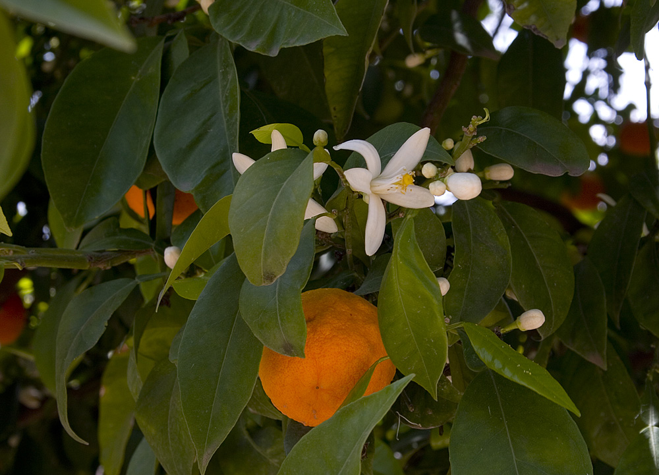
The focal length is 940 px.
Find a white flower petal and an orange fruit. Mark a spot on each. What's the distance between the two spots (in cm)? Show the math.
White flower petal: at (375, 224), depth ≈ 36.8 cm
Orange fruit: at (327, 357), depth ≈ 38.2 cm
Difference across the image ≈ 5.7 cm
Depth difference = 38.2 − 36.8 = 1.4 cm
Total distance = √(difference across the image² + depth difference²) = √(5.7² + 1.4²) = 5.9 cm
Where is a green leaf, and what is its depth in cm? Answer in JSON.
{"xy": [101, 130], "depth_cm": 49.2}
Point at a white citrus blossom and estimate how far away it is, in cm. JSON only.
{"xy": [387, 183], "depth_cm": 36.1}
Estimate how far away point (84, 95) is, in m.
0.495
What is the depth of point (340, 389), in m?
0.386
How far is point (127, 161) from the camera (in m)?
0.481
